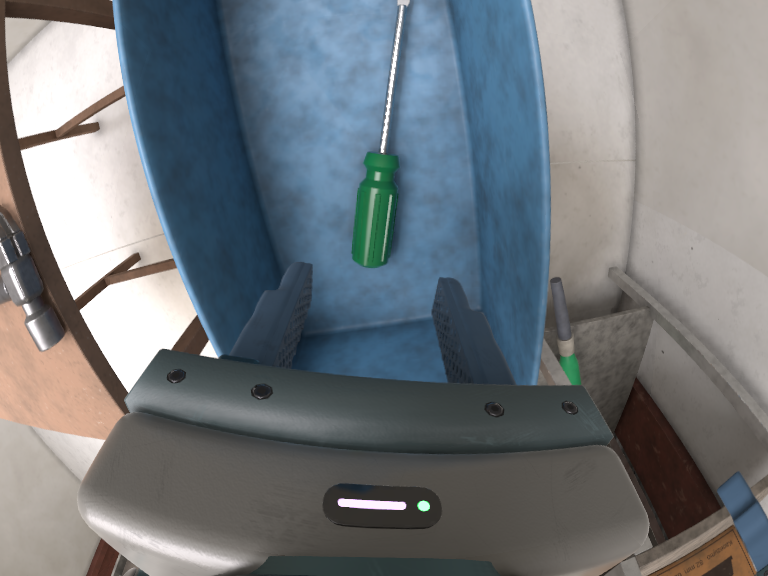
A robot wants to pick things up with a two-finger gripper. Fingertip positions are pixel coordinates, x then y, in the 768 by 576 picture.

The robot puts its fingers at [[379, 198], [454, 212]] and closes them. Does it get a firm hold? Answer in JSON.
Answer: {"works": false, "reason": "finger_hits_object"}

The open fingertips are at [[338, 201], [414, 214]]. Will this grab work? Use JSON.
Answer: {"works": true}

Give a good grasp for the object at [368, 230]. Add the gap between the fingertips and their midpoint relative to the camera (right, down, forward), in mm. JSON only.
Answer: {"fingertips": [[344, 203], [407, 210]], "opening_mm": 59, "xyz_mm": [-7, -75, 318]}

